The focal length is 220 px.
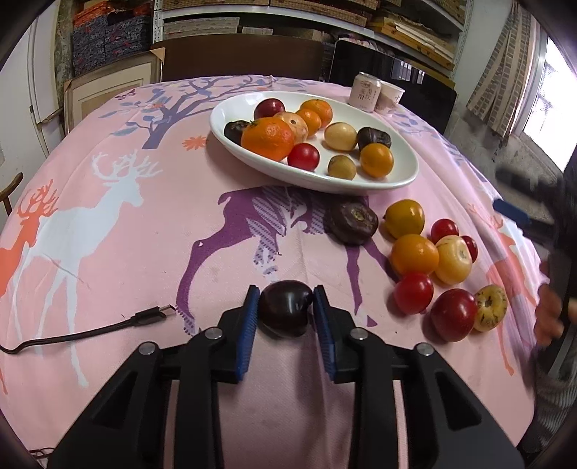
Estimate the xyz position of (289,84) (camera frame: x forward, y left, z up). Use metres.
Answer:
(0.461, -0.011, 0.383)

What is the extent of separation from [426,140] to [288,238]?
0.434m

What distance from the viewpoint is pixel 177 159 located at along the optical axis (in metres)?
0.207

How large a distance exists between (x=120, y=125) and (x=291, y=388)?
408 millimetres

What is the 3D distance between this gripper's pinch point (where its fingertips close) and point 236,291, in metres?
0.030

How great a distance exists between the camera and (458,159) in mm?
358

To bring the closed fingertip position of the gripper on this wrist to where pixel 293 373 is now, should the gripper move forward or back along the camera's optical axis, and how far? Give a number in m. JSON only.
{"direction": "back", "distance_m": 0.025}

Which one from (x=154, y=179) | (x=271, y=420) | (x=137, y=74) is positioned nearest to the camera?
(x=271, y=420)

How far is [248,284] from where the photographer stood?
5.37 inches

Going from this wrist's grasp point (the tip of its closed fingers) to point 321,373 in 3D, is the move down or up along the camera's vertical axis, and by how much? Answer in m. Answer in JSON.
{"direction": "down", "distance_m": 0.042}

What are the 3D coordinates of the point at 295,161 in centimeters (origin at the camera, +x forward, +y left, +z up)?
(18.7, -0.9, 6.7)

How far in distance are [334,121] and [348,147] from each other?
110 millimetres

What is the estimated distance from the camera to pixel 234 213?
17.2 centimetres

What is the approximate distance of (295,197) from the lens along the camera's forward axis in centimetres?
19.4

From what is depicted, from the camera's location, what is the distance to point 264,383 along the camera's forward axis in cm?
10.0

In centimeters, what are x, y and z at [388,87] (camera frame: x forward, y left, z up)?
(39.1, -24.2, 35.1)

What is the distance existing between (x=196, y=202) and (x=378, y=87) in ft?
1.543

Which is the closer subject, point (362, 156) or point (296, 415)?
point (296, 415)

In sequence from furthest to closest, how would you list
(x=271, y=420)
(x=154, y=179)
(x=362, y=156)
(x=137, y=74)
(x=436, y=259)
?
(x=137, y=74) > (x=362, y=156) > (x=154, y=179) > (x=436, y=259) > (x=271, y=420)

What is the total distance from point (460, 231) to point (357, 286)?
0.588 feet

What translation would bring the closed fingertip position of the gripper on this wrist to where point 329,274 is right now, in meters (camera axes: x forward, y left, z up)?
(0.020, -0.031, 0.010)

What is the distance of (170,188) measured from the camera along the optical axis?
17.9 centimetres

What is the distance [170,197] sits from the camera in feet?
0.567

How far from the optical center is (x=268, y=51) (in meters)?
0.821

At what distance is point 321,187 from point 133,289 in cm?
15.6

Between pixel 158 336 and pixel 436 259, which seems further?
pixel 436 259

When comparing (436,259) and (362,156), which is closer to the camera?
(436,259)
